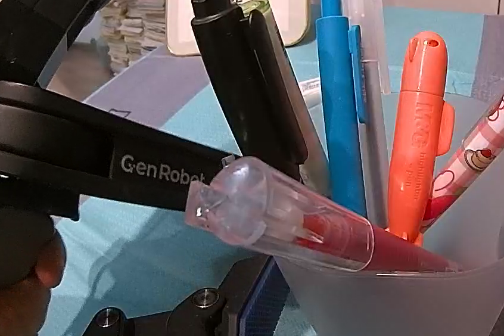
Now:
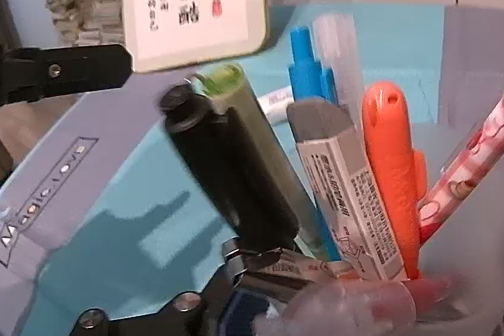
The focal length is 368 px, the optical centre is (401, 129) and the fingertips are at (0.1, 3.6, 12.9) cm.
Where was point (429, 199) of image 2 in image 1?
[446, 167]
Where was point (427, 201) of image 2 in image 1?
[443, 169]
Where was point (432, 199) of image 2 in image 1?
[448, 168]
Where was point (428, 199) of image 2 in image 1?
[444, 167]
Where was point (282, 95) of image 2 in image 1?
[314, 83]
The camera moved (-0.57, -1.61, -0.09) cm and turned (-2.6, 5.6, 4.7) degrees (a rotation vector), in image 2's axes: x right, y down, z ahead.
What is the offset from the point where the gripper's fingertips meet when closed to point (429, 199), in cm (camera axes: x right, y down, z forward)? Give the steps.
Same point in image 1: (446, 167)
Lens distortion: small
Without the rotation = (446, 167) rotated by (2.6, -5.6, -4.7) degrees = (412, 148)
Parallax in y = 148 - 199 = -51 px
Pixels from centre = 148 - 129 = 19 px
Depth = (focal length · move down - pixels from centre · move ahead) / parallax = (368 · (-1.61) - 19 · (-0.09)) / (-51) = (-592.48 - (-1.71)) / (-51) = -590.77 / (-51) = 11.6 cm
Right of the camera = (x - centre x) · depth / focal length = (429 - 401) · 11.6 / 368 = 0.9 cm
Down from the camera = (y - centre y) · depth / focal length = (199 - 129) · 11.6 / 368 = 2.2 cm
From the fingertips = (right, down, depth) - fingertips = (0.9, 2.2, 11.6) - (0.1, 3.6, 12.9) = (0.8, -1.4, -1.3) cm
Between the fingers? maybe
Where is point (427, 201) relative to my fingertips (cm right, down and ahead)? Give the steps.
Same point in image 1: (443, 169)
Lens distortion: small
Without the rotation = (443, 169) rotated by (2.6, -5.6, -4.7) degrees = (409, 150)
Parallax in y = 150 - 201 = -51 px
Pixels from centre = 150 - 129 = 21 px
Depth = (focal length · move down - pixels from centre · move ahead) / parallax = (368 · (-1.61) - 21 · (-0.09)) / (-51) = (-592.48 - (-1.89)) / (-51) = -590.59 / (-51) = 11.6 cm
Right of the camera = (x - centre x) · depth / focal length = (427 - 401) · 11.6 / 368 = 0.8 cm
Down from the camera = (y - centre y) · depth / focal length = (201 - 129) · 11.6 / 368 = 2.3 cm
From the fingertips = (right, down, depth) - fingertips = (0.8, 2.3, 11.6) - (0.1, 3.6, 12.9) = (0.7, -1.3, -1.3) cm
Between the fingers? maybe
